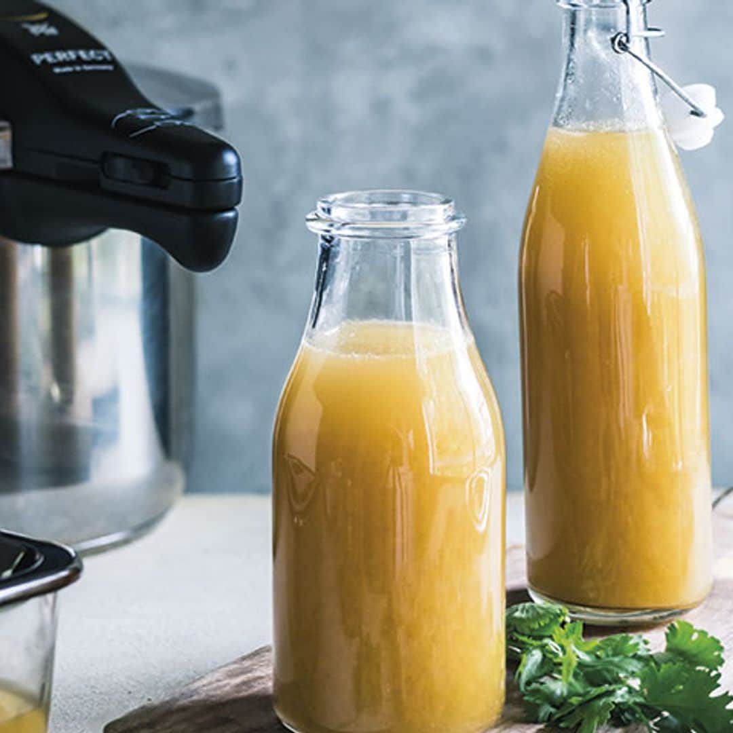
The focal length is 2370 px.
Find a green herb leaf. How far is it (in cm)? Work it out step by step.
Location: (693, 647)
Edges: (667, 634), (723, 661)
Size in the image = √((723 - 667)² + (661 - 634)²) = 62 px
Physical size ≈ 2.6 cm
Distance = focal length × physical size / size in the image = 2370 × 2.6 / 62 = 99.4 cm
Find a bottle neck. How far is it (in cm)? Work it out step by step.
Location: (387, 283)
Edges: (316, 284), (458, 283)
Size in the image = √((458 - 316)² + (284 - 283)²) = 142 px
Physical size ≈ 5.5 cm
Distance = focal length × physical size / size in the image = 2370 × 5.5 / 142 = 91.8 cm
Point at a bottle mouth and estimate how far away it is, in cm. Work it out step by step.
Location: (385, 216)
Edges: (307, 217), (463, 216)
Size in the image = √((463 - 307)² + (217 - 216)²) = 156 px
Physical size ≈ 6.1 cm
Distance = focal length × physical size / size in the image = 2370 × 6.1 / 156 = 92.7 cm
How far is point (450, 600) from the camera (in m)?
0.924
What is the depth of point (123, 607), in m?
1.192
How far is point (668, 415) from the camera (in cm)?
103.7
